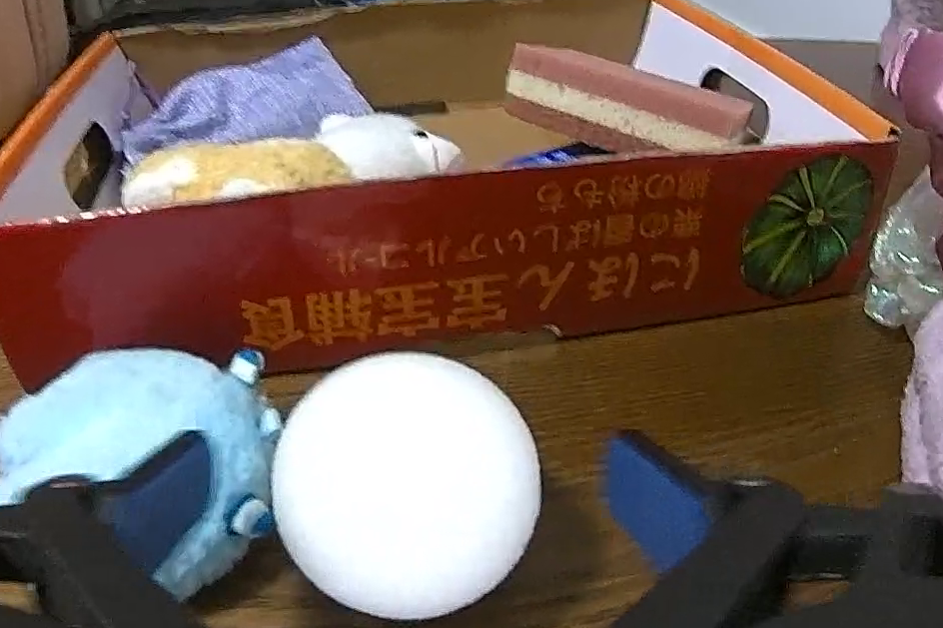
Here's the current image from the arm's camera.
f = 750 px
Question: To drag the white ball located at x=404, y=467 away from the blue plush located at x=126, y=404, should I pull it leftward in the picture?
Answer: no

Question: If you sort the blue plush located at x=126, y=404 and the purple pouch located at x=287, y=94 by x ascending, which is at index 0, the blue plush located at x=126, y=404 or the purple pouch located at x=287, y=94?
Answer: the blue plush

Question: To stretch a string straight from the camera to one object, which needs the longer string, the blue plush located at x=126, y=404 or the purple pouch located at x=287, y=94?
Answer: the purple pouch

Question: If a portrait-mode effect kept the foreground crisp and blurred the background, which of the white ball located at x=404, y=467 or the purple pouch located at x=287, y=94 would end up sharper?
Answer: the white ball

Question: If y counts upward from the bottom of the image, does max(y of the white ball located at x=404, y=467, y of the purple pouch located at x=287, y=94) equal the y of the white ball located at x=404, y=467?
Answer: no

